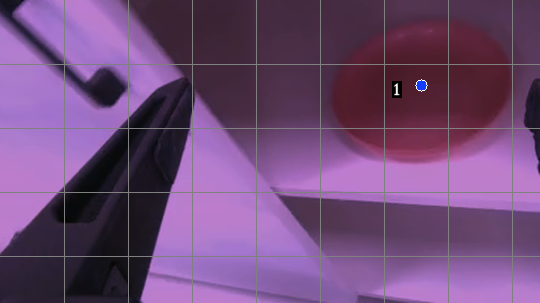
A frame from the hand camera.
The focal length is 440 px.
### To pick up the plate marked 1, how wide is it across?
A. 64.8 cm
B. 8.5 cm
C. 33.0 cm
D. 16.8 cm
D. 16.8 cm

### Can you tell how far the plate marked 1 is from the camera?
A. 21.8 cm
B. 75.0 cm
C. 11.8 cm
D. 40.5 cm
D. 40.5 cm

